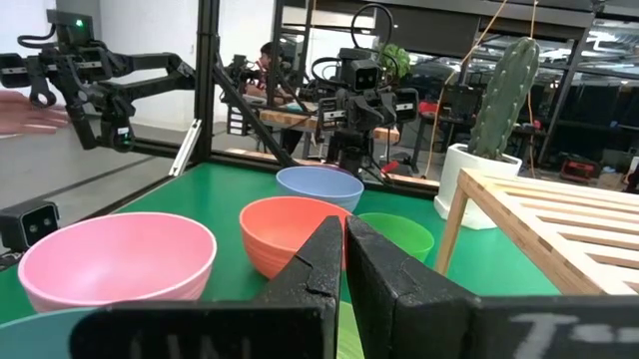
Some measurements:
In this image, the small red-orange bowl near (281, 219) sits on the gripper's left.
The planar move that aligns the end effector with the teal bowl near (34, 335) is 7.6 in to the left and 4.5 in down.
Centering the tool tip on the green bowl near (349, 344) calls for a sideways translation of 0.8 in to the right.
In the wrist camera image, the vertical offset of the green bowl near (349, 344) from the gripper's pointing line is 7.5 in down.
The off-center distance of the red-pink bowl near (130, 255) from the gripper centerline is 8.2 in to the left.
From the lens, the green bowl near (349, 344) is about 11.9 in away.
Counting only the direction the gripper points, the teal bowl near (34, 335) is ahead of the jaw tips by 2.6 in.
Projected onto the approach axis, the distance from the fingertips to the small red-orange bowl near (281, 219) comes to 12.3 in.
